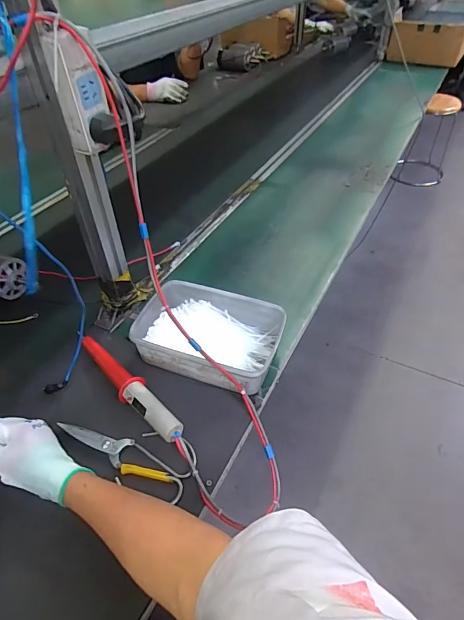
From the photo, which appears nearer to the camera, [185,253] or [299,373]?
[185,253]

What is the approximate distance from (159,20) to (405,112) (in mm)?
1167

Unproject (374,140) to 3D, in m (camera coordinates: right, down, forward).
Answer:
(0.470, -0.557, 1.301)

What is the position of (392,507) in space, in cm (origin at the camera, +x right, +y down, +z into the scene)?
(48.7, 59.7, 119.8)

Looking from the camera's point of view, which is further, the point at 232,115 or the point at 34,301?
the point at 232,115

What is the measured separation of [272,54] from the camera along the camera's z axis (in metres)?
2.006

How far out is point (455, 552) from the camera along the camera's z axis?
3.592 feet

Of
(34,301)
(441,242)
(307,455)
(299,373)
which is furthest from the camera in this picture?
(441,242)

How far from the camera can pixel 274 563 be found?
0.283 m

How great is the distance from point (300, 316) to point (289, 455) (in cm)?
70.5

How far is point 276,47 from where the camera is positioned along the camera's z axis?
79.05 inches

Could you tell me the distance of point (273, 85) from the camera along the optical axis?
1783 millimetres

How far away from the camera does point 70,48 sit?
431mm

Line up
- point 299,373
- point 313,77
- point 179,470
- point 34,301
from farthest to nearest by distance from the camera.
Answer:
1. point 313,77
2. point 299,373
3. point 34,301
4. point 179,470

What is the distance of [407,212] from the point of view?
2.297 m

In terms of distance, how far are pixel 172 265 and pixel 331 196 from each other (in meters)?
0.477

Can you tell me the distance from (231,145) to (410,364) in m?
1.049

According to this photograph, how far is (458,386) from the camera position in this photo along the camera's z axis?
1476 millimetres

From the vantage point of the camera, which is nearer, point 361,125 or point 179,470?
point 179,470

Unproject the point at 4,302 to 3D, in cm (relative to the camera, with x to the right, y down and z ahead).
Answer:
(-44.5, -1.5, 77.6)

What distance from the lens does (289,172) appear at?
113.8 centimetres

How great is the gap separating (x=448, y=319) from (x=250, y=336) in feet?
4.437

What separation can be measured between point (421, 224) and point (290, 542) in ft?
7.461
